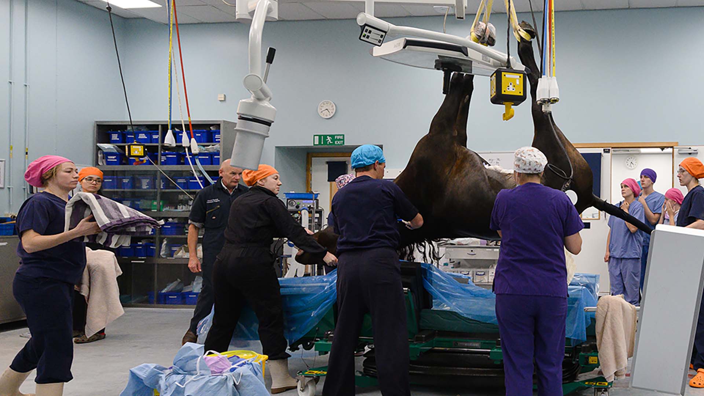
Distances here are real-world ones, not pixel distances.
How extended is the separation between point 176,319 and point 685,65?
666 centimetres

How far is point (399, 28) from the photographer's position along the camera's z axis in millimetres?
3238

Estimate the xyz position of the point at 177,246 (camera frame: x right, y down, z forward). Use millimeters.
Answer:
(-2178, 602, 8531)

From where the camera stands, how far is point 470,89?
4.18 meters

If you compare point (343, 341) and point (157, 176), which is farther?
point (157, 176)

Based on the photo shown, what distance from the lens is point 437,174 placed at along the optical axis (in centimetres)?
406

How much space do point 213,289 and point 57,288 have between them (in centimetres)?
131

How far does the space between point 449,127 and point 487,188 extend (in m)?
0.44

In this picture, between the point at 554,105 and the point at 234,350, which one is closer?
the point at 234,350

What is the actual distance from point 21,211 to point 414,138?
19.8ft

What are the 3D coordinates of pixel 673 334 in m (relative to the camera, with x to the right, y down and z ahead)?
(1.00, 0.42, 2.12)

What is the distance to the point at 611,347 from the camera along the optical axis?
12.6ft

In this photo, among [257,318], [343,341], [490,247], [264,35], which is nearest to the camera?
[343,341]

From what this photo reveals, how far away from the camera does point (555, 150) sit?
3855mm

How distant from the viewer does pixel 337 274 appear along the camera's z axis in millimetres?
3740

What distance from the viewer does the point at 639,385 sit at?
2.15 metres

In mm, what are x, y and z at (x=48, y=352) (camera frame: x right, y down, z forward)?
(-1458, 742, 3277)

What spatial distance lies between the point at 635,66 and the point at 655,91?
1.25 ft

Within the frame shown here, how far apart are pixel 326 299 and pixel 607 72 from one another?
5740 millimetres

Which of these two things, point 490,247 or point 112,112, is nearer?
point 490,247

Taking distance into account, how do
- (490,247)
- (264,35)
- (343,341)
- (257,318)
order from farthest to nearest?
(264,35), (490,247), (257,318), (343,341)

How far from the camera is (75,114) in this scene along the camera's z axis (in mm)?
8625

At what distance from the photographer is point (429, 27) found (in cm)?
880
